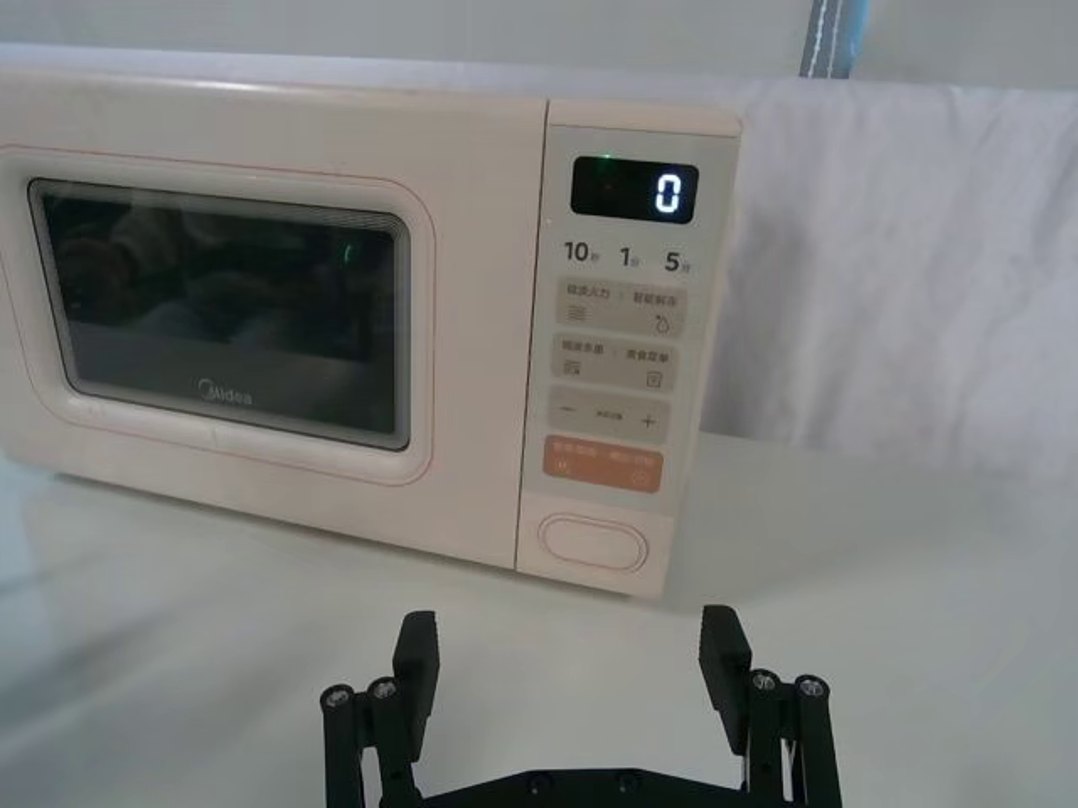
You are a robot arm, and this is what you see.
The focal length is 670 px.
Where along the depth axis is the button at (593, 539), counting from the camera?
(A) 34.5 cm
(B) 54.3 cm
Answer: (A) 34.5 cm
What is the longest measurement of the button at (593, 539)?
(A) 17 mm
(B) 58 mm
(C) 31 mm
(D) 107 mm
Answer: (B) 58 mm
